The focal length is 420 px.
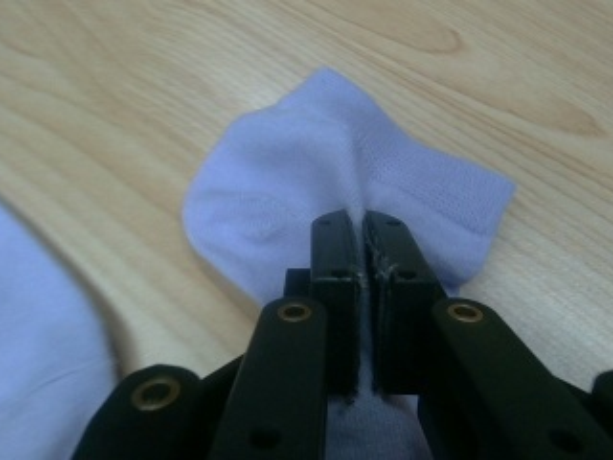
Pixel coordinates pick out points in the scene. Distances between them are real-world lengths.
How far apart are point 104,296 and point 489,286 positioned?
105mm

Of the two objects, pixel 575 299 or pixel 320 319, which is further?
pixel 575 299

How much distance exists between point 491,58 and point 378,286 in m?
0.101

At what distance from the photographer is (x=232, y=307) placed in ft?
0.366

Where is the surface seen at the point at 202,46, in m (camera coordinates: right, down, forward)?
(-0.035, -0.062, 0.140)

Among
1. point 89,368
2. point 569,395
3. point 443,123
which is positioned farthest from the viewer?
point 443,123

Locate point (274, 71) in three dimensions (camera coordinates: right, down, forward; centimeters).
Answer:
(-1.0, -5.2, 13.6)

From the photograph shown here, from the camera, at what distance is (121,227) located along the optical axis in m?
0.121

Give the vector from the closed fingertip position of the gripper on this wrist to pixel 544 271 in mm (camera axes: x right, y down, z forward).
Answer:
(56, 5, 2)

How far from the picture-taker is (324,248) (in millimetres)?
83

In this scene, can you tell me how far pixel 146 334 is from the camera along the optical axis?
0.112m

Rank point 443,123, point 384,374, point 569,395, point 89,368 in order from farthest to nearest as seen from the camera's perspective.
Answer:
point 443,123 > point 89,368 > point 384,374 > point 569,395

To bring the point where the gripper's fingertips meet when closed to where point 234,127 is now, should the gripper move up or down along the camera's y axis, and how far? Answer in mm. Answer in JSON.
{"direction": "up", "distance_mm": 33}

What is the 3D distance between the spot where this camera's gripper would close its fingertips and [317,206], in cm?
1.9

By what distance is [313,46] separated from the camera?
13.9 centimetres

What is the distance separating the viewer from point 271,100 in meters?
0.133

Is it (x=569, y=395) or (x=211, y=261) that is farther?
(x=211, y=261)

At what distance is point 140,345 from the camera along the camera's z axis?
0.364ft

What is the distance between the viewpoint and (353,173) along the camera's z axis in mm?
98

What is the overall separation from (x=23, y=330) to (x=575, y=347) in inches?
5.72

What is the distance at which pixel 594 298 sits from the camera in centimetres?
11.2

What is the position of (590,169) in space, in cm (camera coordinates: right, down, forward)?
(8.6, -1.8, 12.4)

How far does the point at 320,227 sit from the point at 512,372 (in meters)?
0.047

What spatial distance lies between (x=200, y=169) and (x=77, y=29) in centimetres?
7.2

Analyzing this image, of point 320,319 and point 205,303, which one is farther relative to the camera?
point 205,303

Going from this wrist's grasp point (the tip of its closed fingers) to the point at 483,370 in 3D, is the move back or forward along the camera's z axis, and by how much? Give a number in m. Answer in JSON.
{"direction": "back", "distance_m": 0.056}

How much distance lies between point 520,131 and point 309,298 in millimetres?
95
